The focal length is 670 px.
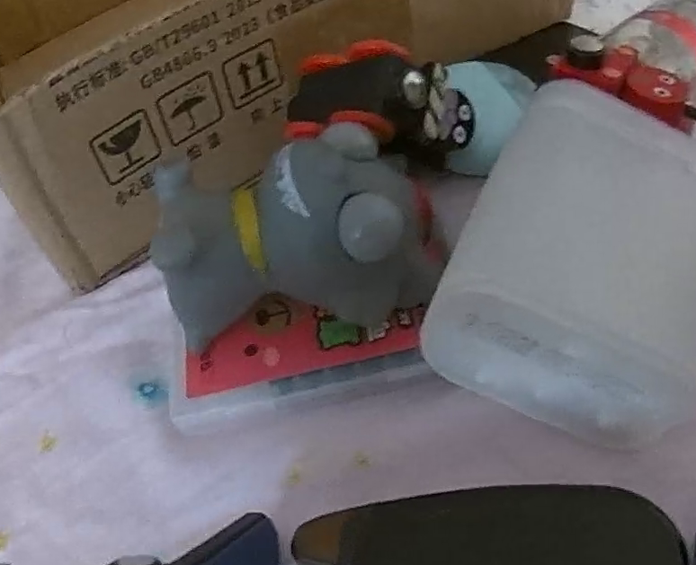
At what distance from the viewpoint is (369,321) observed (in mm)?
167

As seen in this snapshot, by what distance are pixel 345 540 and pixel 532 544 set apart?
4.0cm

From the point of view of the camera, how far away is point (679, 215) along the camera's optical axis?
0.489ft

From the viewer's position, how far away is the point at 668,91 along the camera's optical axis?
0.17m

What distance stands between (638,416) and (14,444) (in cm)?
17.5

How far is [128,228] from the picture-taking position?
0.710 ft

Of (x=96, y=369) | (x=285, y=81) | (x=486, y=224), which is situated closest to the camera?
(x=486, y=224)

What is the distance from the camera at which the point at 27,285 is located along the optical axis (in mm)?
229

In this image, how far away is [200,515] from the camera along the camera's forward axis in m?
0.16

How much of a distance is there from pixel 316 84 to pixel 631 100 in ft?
0.30

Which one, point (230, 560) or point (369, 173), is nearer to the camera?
point (230, 560)

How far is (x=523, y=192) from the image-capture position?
14.7 cm

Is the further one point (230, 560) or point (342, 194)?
point (342, 194)

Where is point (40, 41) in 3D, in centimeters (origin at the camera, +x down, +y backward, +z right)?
(-15.2, -37.1, -19.8)

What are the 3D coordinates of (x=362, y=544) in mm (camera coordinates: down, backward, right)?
(55, -135, 2)

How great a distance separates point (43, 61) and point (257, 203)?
27.0 centimetres

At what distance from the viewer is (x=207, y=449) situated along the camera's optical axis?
171 mm

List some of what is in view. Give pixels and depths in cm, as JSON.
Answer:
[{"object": "open cardboard box", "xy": [245, 3], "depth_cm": 19.6}, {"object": "white plastic jar", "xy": [577, 272], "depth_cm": 13.4}, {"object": "red block toy", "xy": [622, 79], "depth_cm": 17.7}, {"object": "black toy", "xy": [379, 106], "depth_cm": 17.9}, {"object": "capsule bottle", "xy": [685, 39], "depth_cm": 20.4}, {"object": "grey toy", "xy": [307, 227], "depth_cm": 15.6}]
